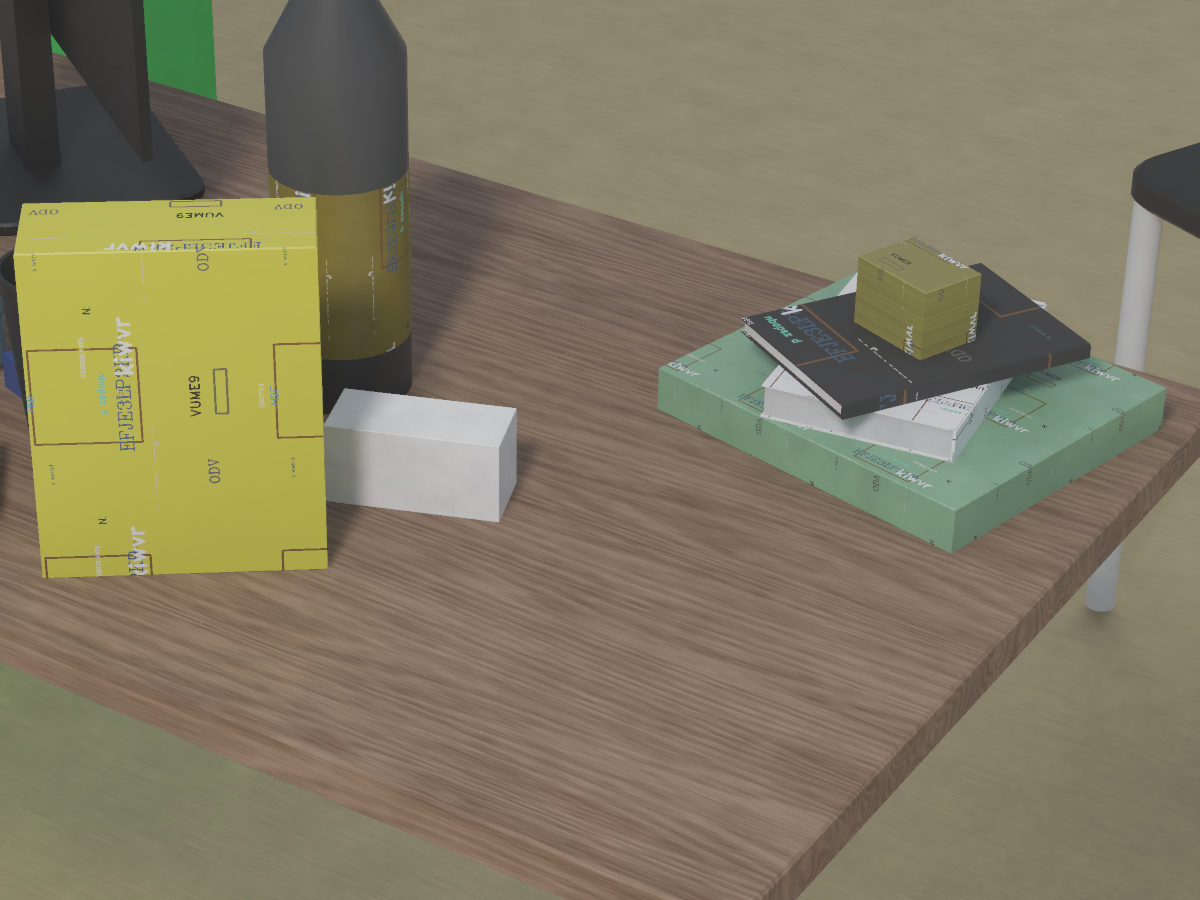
(1) Determine whether the box located at (917,298) or the spot at (1098,662) is closer to the camera.
Solution: The box located at (917,298).
(2) How far from the camera would you say the book located at (893,375) is?
Solution: 183 cm.
(3) Depth of the block located at (420,454) from the viewer?
Solution: 178 cm.
(4) Determine whether the spot at (911,263) is located at a distance greater than 250 cm from the camera.
Solution: No.
(5) depth check: the spot at (1060,785) vs the spot at (351,605), which is farther
Solution: The spot at (1060,785).
(6) What's the spatial distance between the block located at (420,454) and the box located at (917,298)?
Solution: 32 cm.
(7) Quick one: depth of the spot at (259,347)?
Solution: 167 cm.
